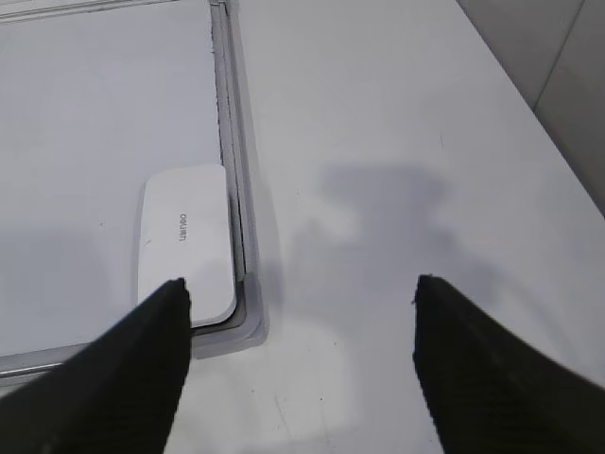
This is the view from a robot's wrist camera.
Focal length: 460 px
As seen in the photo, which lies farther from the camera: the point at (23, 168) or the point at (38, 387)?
The point at (23, 168) is deeper.
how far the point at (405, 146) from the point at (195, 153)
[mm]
It comes to 180 millimetres.
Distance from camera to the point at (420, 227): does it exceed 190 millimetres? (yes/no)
Yes.
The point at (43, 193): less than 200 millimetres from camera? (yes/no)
No.
